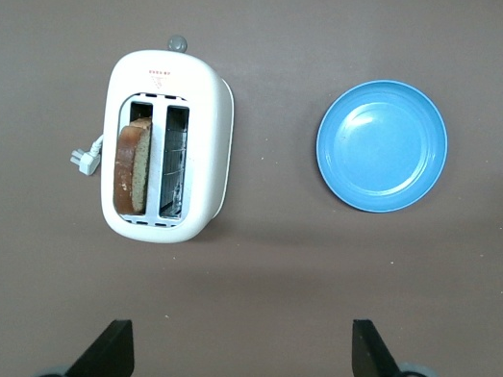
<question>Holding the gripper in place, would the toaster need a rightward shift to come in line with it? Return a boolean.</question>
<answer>True</answer>
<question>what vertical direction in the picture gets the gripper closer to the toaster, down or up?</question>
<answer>Up.</answer>
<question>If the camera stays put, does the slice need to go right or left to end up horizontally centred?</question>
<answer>Right.</answer>
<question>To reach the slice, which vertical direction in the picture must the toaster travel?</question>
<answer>Down.</answer>
